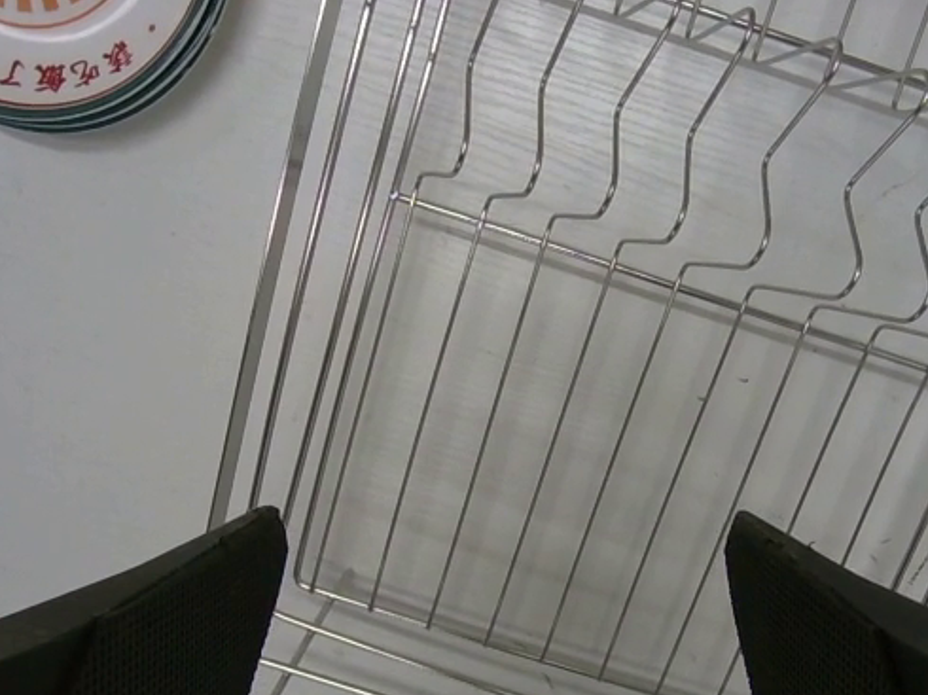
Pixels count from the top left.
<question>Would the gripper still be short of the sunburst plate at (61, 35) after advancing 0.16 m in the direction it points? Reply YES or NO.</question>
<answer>YES</answer>
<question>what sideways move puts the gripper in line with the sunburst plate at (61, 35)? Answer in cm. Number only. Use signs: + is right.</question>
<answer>-20.5</answer>
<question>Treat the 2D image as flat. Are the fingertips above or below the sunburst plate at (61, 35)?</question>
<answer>below</answer>
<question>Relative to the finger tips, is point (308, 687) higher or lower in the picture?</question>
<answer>lower</answer>
